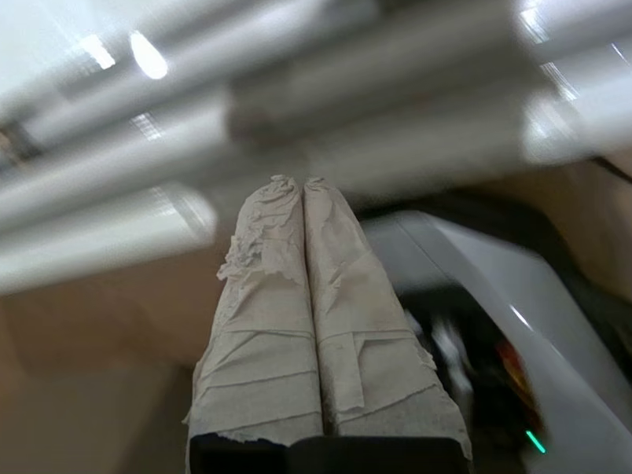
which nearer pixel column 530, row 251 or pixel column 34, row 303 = Pixel column 530, row 251.
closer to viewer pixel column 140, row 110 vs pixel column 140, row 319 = Pixel column 140, row 110.
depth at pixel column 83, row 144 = 0.412 m.
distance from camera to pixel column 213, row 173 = 0.400 m.
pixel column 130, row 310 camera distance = 1.118 m.
